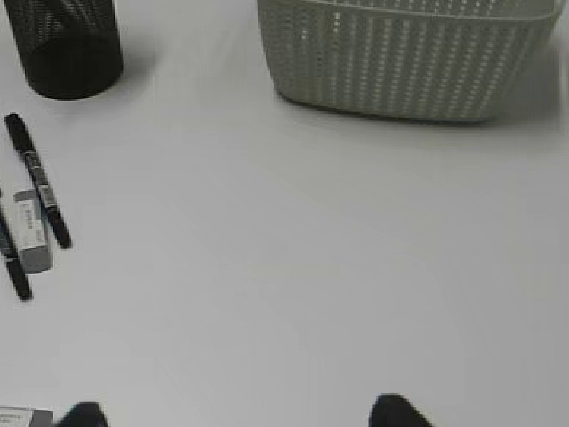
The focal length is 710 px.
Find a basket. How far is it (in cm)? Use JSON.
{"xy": [397, 50], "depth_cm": 45.4}
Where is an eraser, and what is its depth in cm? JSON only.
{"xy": [15, 424], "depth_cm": 35.4}
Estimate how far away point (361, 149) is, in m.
0.489
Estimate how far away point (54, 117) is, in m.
0.518
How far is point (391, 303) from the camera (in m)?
0.407
